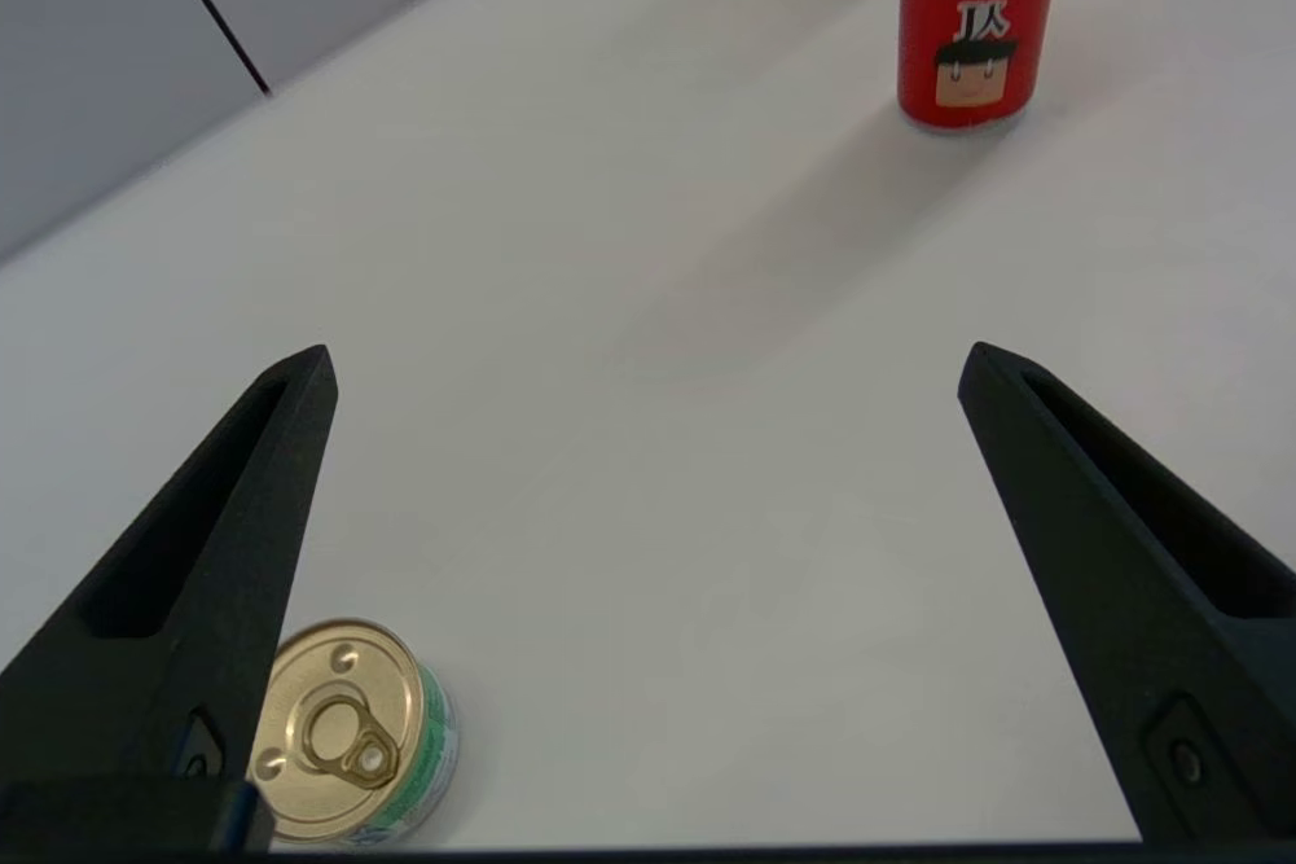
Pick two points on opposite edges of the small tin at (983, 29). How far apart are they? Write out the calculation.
Actual size ≈ 5.4 cm
Opposite edges: (900, 27), (1044, 32)
Apparent size = √((1044 - 900)² + (32 - 27)²) = 144 px
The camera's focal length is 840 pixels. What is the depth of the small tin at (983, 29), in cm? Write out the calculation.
Distance from the camera = focal length × actual size / apparent size = 840 × 5.4 / 144 = 31.5 cm
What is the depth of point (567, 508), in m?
0.309
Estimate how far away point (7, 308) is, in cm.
47.4
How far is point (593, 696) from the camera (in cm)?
26.9
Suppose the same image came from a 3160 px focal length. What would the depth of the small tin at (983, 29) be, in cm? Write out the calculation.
Distance from the camera = focal length × actual size / apparent size = 3160 × 5.4 / 144 = 118.5 cm
